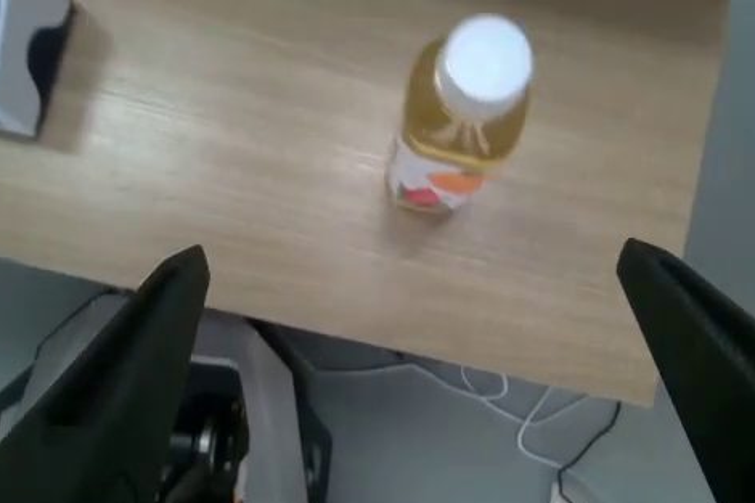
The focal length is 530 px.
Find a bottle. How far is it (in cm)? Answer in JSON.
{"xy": [465, 111], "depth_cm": 23.5}
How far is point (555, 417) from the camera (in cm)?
113.0
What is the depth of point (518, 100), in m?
0.236
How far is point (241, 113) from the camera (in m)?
0.391
